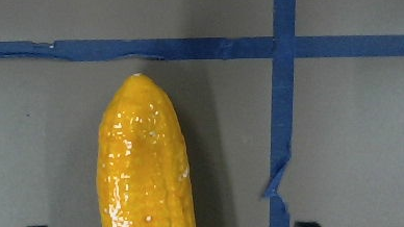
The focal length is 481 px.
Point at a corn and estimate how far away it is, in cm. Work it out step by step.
Location: (151, 204)
Endpoints: (99, 203), (191, 194)
Apparent span = √((191 - 99)² + (203 - 194)²) = 92 px
Real span ≈ 3.9 cm
Distance from the camera = focal length × real span / apparent span = 481 × 3.9 / 92 = 20.4 cm
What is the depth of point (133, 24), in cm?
21.8
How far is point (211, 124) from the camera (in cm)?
22.4
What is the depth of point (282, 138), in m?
0.23
